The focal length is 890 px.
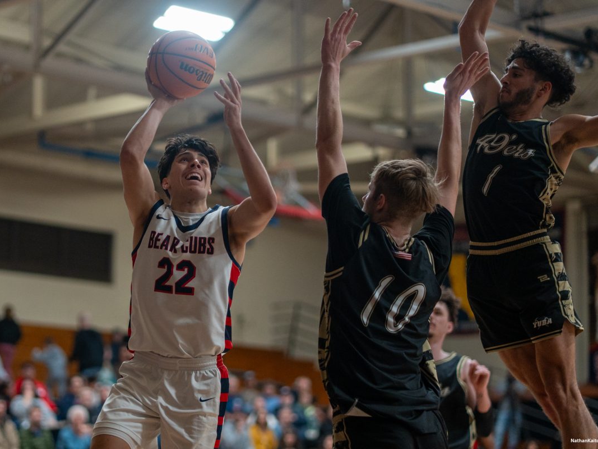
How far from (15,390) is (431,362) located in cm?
1242

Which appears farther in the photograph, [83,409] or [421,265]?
[83,409]

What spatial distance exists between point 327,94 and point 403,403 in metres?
1.53

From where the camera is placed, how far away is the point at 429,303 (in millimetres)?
4164

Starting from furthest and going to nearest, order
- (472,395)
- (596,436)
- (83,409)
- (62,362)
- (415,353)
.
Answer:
(62,362) > (83,409) > (472,395) > (596,436) > (415,353)

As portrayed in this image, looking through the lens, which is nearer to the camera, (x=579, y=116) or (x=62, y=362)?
(x=579, y=116)

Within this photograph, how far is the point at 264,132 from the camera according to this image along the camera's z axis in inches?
842

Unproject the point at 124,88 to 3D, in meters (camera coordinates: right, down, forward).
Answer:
(-3.21, -2.48, 16.39)

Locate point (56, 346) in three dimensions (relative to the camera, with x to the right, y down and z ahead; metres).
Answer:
(-5.43, 2.73, 19.97)

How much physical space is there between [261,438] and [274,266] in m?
10.1

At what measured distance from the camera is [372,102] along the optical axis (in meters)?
22.3

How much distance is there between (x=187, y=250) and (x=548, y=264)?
81.4 inches

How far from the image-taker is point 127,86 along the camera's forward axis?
16.3 metres

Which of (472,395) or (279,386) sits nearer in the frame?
(472,395)

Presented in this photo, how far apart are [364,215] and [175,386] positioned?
1.59 m

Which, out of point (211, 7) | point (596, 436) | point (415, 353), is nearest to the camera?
point (415, 353)

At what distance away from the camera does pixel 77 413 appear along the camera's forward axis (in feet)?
43.8

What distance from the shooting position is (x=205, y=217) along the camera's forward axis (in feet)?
17.6

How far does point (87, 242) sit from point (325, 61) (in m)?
19.6

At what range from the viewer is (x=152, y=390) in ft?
16.3

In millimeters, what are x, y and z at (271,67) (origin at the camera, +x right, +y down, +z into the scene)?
(-619, -3528, 20109)

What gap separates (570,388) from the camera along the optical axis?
16.3 feet

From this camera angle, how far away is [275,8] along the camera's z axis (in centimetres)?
1833
